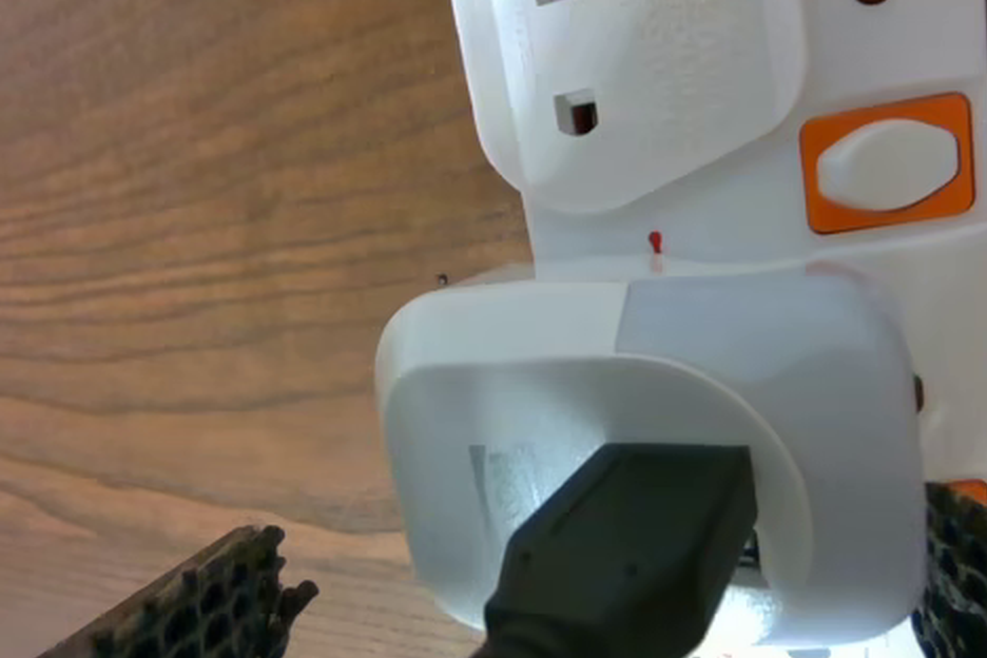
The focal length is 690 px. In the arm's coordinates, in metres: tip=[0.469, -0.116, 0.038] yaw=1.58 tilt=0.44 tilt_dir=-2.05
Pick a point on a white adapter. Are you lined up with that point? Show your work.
White adapter: at (730, 93)
Going straight down, the gripper lands at: (653, 440)
Gap right in the picture ≈ 0.017 m
Gap up in the picture ≈ 0.063 m
Picture right, in the arm's axes = (cos(yaw), sin(yaw)) = (cos(1.58), sin(1.58)) = (-0.009, 1.000)
Picture up, in the arm's axes = (-sin(yaw), cos(yaw)) = (-1.000, -0.009)
Move = gap right × picture right + gap up × picture up = 0.017 × (-0.009, 1.000) + 0.063 × (-1.000, -0.009) = (-0.063, 0.016) m
Goal = tip + move = (0.469, -0.116) + (-0.063, 0.016) = (0.406, -0.100) m
Length of the move = √((-0.063)² + 0.016²) = 0.065 m
Lined up (within 0.02 m)? 0.065 ≥ 0.02, so no
